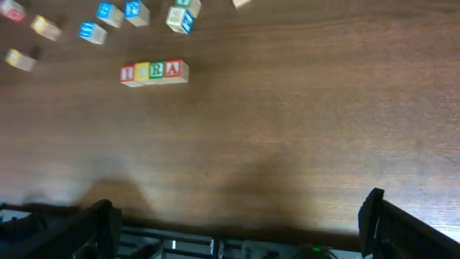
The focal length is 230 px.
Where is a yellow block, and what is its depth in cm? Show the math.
Location: (141, 67)
Opposite edges: (141, 62), (141, 81)
Size in the image = 81 − 62 = 19 px
Physical size ≈ 3.3 cm
Depth = focal length × physical size / size in the image = 230 × 3.3 / 19 = 39.9 cm
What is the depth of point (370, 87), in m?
0.331
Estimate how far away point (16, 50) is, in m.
0.551
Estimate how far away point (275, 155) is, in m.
0.357
